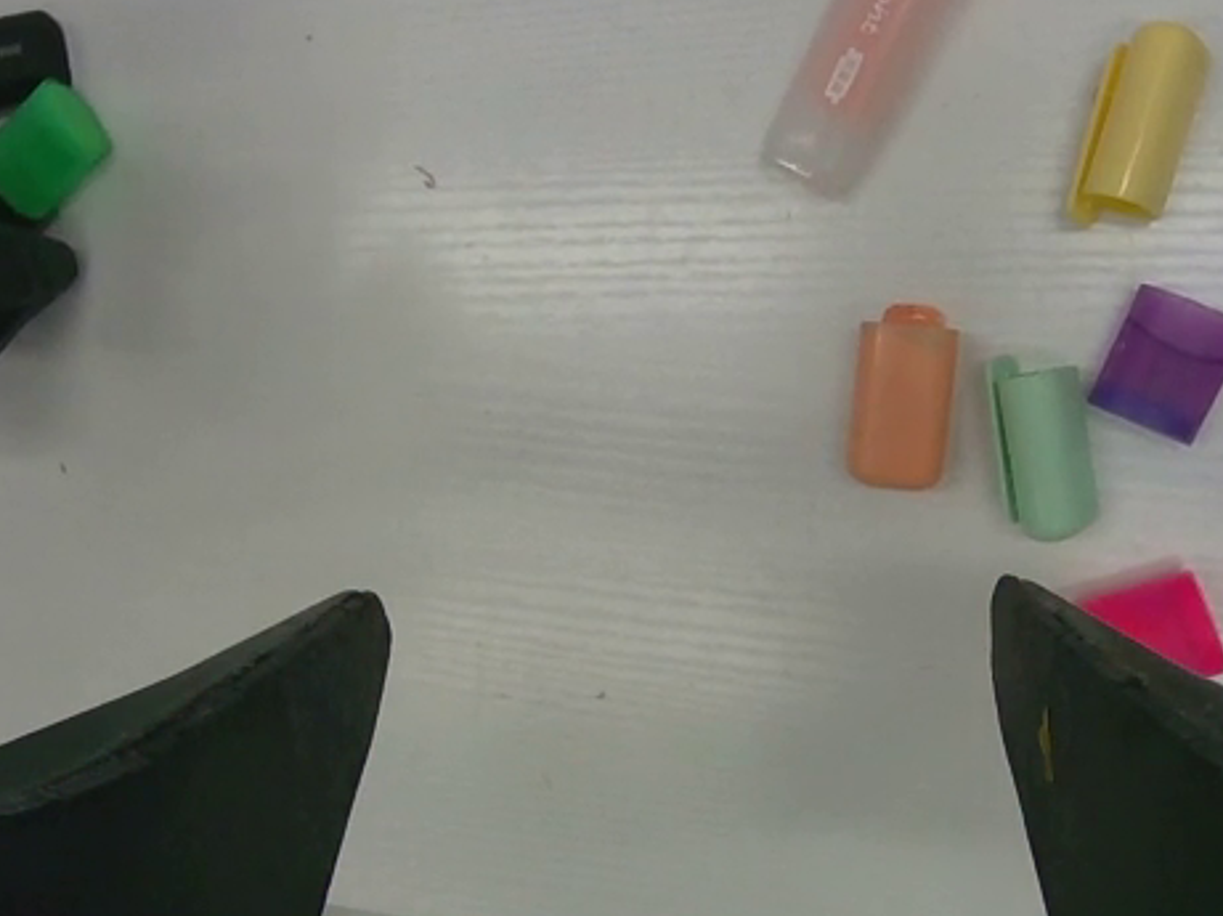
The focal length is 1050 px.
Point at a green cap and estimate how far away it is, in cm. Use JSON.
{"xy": [41, 144], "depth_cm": 30.1}
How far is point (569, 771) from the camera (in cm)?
30.1
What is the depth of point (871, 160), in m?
0.261
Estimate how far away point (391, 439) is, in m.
0.302
